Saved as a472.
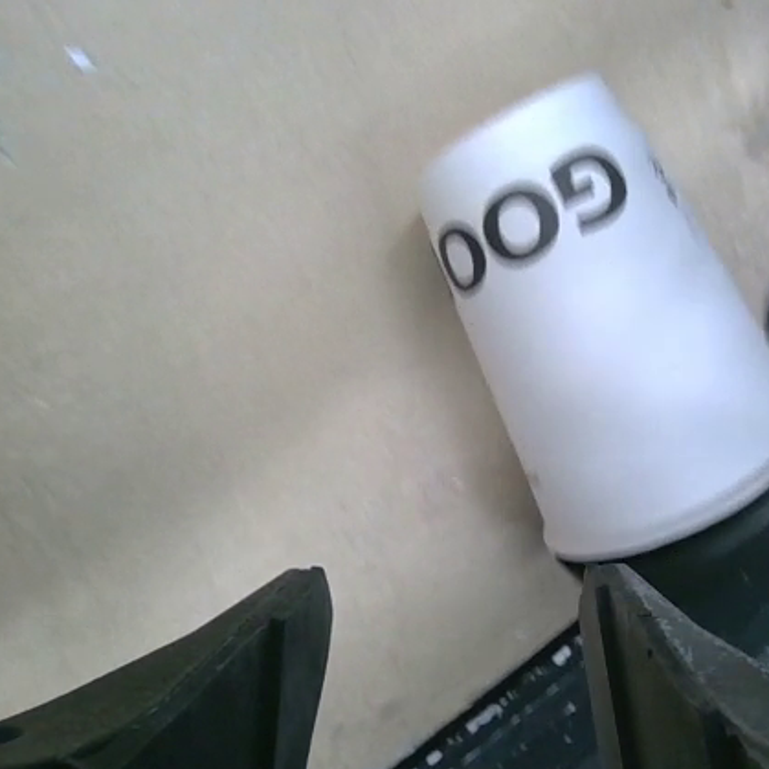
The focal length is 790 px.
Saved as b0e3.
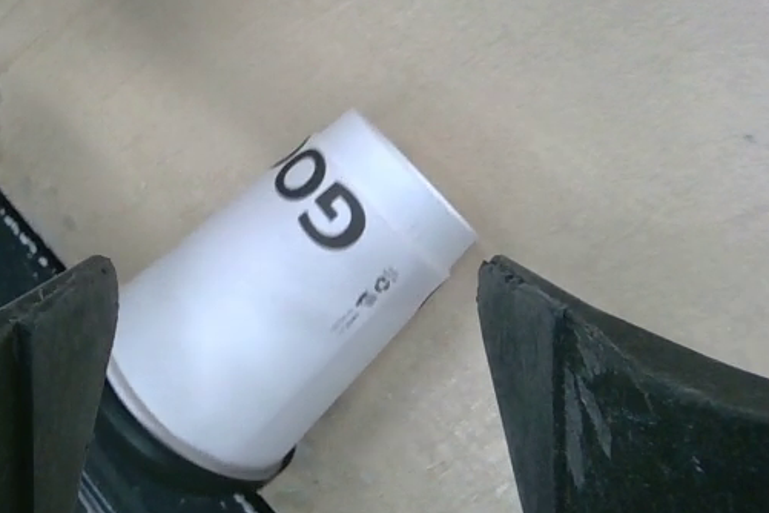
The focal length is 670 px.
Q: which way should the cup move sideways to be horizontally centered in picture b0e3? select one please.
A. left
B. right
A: B
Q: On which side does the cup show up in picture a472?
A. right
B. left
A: A
